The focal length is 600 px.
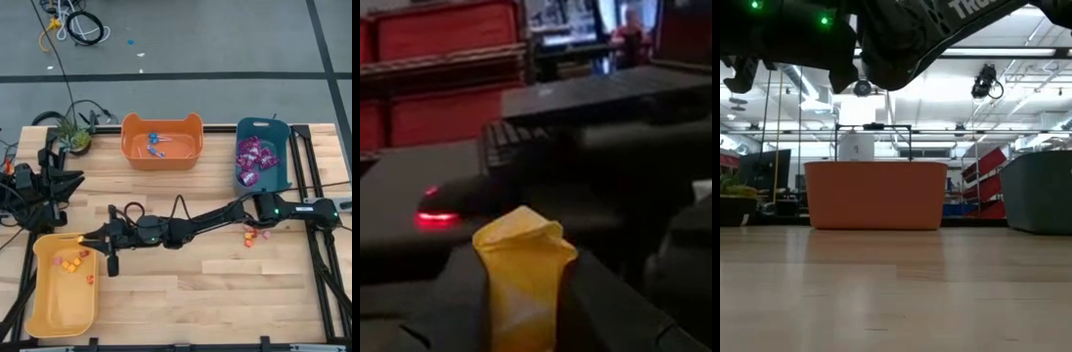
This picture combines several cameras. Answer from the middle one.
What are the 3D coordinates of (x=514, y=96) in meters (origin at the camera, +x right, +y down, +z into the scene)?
(-0.034, -0.111, 0.843)

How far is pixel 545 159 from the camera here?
29.77 inches

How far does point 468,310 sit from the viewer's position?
0.079m

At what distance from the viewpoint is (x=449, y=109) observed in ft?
7.168

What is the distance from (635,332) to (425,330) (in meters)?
0.025

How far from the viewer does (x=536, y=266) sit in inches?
3.90

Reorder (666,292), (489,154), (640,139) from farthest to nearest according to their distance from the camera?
(489,154) > (640,139) > (666,292)

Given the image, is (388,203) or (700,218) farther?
(388,203)

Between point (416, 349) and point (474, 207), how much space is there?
592 mm

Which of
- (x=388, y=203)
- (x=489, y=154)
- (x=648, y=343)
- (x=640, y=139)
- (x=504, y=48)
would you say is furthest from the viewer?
(x=504, y=48)

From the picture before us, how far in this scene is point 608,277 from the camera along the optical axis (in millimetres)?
93

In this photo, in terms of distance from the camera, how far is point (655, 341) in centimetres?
7.2

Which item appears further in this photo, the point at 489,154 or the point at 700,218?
the point at 489,154

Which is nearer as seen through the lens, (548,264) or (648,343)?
(648,343)

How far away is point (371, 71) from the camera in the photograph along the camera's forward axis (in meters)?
2.082

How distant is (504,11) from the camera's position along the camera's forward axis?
2.157 metres

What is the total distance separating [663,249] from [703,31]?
0.662 meters

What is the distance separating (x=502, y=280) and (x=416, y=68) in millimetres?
2100

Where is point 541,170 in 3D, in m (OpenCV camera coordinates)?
(0.004, -0.007, 0.748)

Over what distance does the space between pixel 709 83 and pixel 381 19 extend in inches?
66.86

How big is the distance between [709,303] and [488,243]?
8.00 inches

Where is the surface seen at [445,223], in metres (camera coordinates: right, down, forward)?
(-0.099, 0.052, 0.639)

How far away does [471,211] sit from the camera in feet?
2.147
